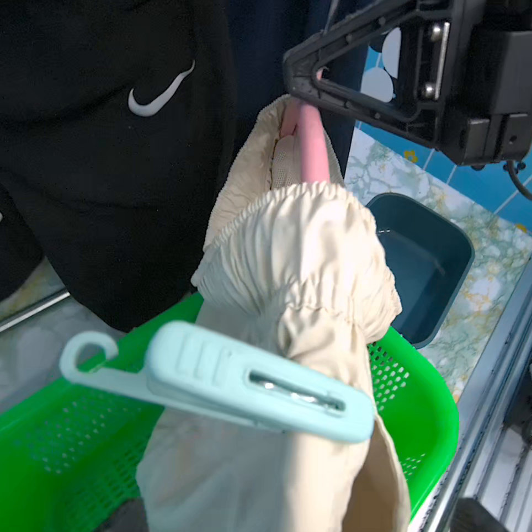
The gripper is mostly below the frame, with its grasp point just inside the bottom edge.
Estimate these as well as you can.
<question>Range to the bunched waistband at (294,272)?</question>
<answer>11.1cm</answer>
<question>Does the direction the gripper faces take it within 3cm of the bunched waistband at (294,272)?</question>
<answer>No</answer>
<question>From the wrist camera view, how far is the mint-green clothespin at (231,382) from the fingertips?</question>
<answer>3.8cm</answer>
